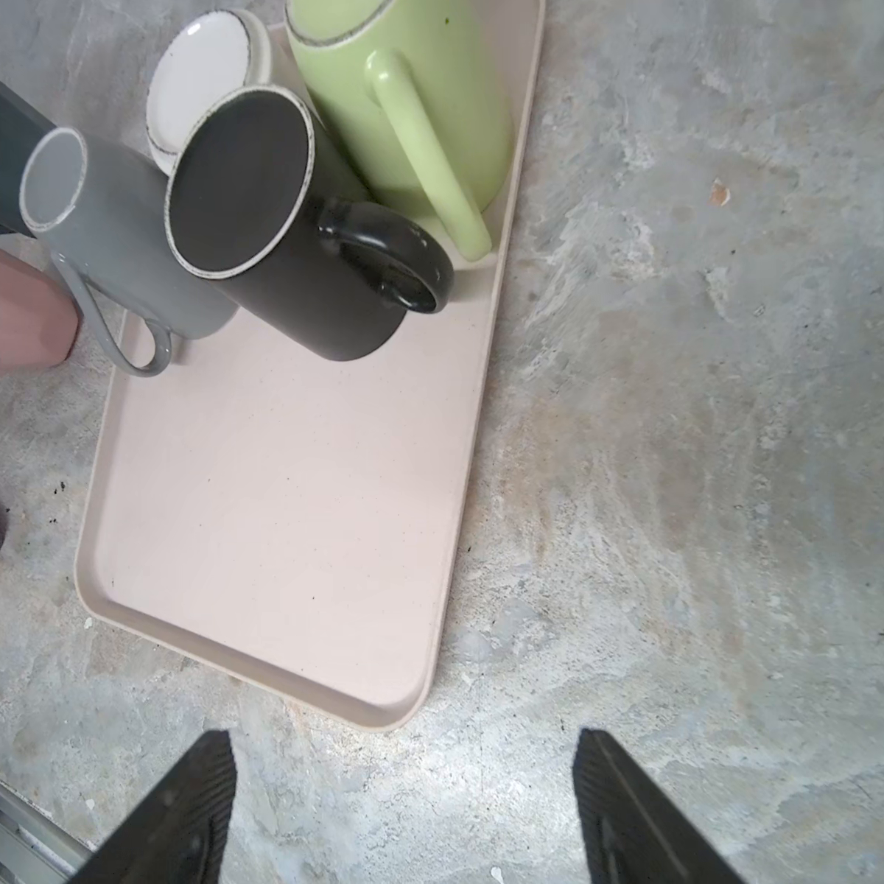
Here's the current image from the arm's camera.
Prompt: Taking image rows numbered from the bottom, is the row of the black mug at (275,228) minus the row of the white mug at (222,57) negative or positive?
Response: Negative.

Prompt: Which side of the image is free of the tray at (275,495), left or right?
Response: Right.

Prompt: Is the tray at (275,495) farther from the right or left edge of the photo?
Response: Right.

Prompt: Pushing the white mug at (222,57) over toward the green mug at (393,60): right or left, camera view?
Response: Right.

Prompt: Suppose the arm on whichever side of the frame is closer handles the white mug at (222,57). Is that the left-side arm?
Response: Yes.

